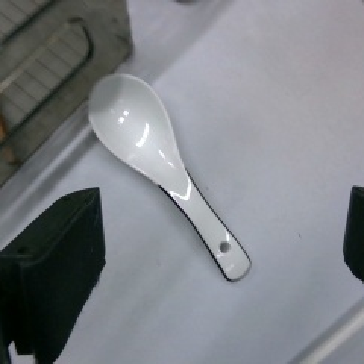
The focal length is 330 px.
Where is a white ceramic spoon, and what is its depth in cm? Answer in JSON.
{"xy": [167, 170], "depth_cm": 19.4}
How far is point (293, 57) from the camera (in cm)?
22.7
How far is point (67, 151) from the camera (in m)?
0.200
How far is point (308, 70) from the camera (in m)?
0.226
